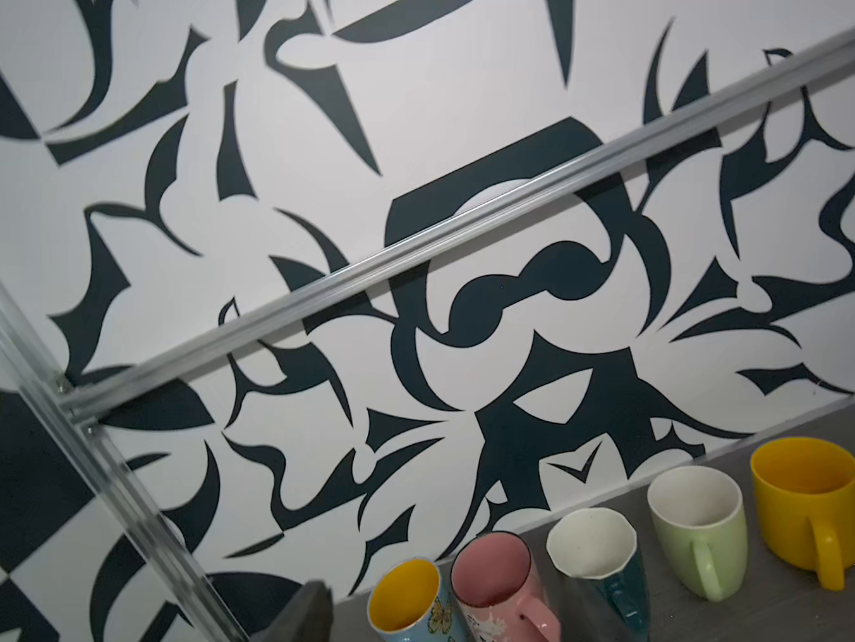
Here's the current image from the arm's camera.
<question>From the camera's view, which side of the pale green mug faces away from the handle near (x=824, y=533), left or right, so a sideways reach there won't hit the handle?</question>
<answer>Left.</answer>
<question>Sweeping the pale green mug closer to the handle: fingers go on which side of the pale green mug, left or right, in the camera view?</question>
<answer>Left.</answer>
